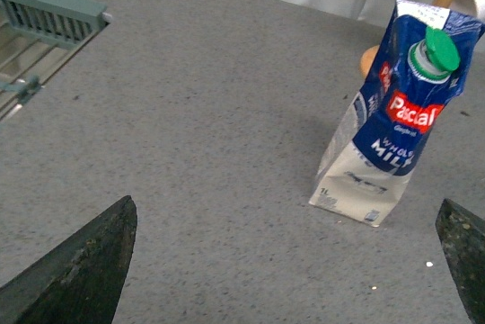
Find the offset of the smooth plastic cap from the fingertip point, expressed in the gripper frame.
Right by 115mm, up by 1mm, forward by 150mm.

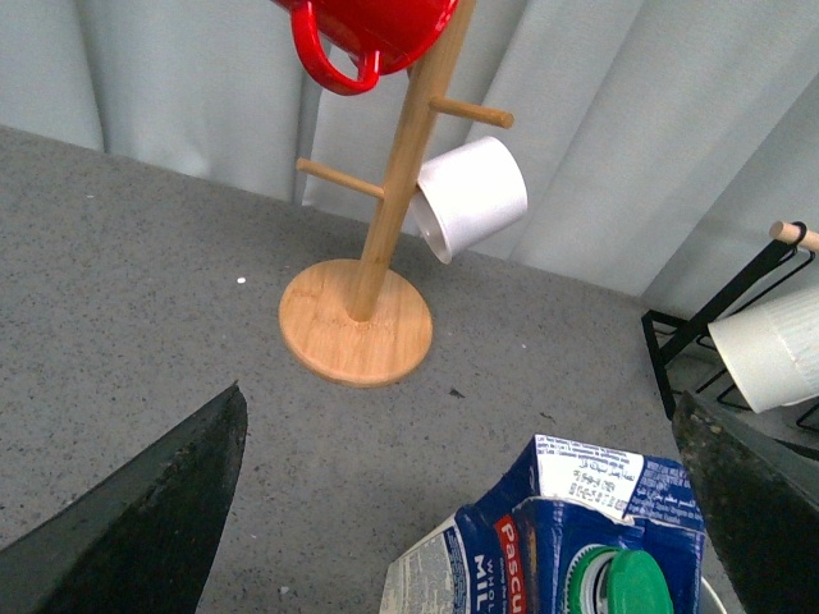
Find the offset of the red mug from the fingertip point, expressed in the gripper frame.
Left by 20mm, up by 62mm, forward by 171mm.

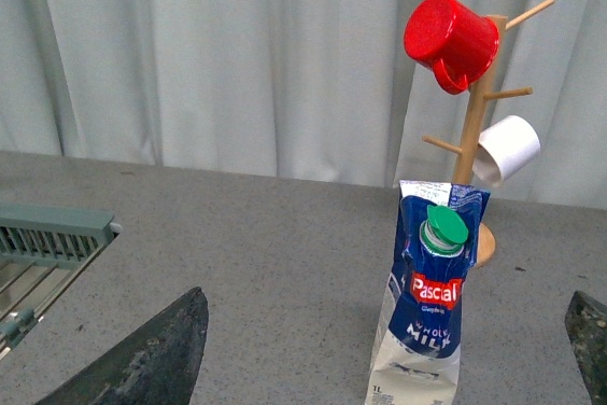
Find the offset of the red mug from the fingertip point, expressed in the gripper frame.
Right by 94mm, up by 16mm, forward by 351mm.

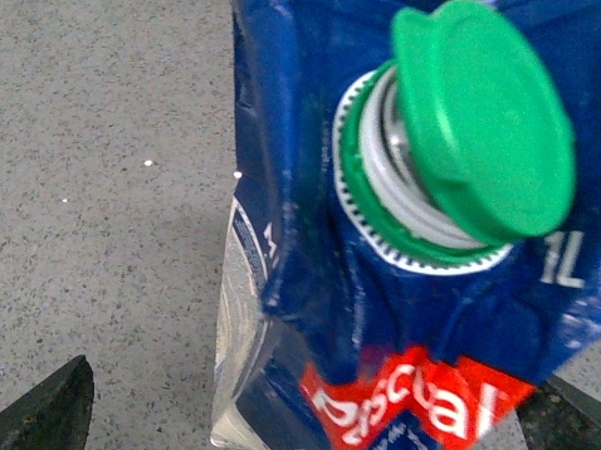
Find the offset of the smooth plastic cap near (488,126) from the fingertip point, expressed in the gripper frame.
Right by 17mm, up by 54mm, back by 19mm.

